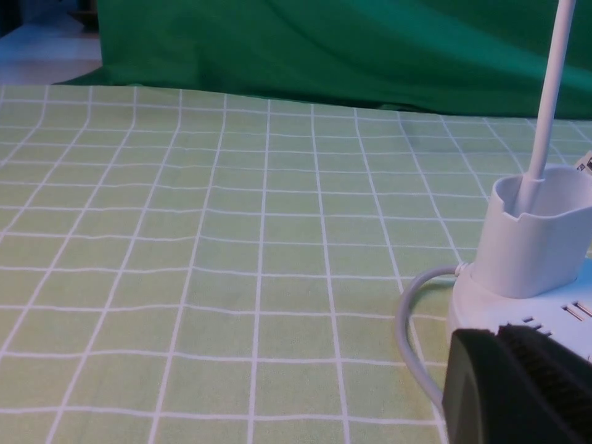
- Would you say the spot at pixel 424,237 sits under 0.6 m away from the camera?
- yep
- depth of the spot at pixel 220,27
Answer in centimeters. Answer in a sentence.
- The spot at pixel 220,27 sits 59.8 cm from the camera.
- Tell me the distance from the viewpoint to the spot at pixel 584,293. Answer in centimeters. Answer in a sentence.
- The spot at pixel 584,293 is at a depth of 33.4 cm.
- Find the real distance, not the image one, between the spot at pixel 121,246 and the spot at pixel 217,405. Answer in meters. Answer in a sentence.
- The distance from the spot at pixel 121,246 to the spot at pixel 217,405 is 0.169 m.
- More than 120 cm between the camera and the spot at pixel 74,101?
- nope
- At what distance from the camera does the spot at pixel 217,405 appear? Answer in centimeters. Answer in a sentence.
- The spot at pixel 217,405 is at a depth of 29.5 cm.
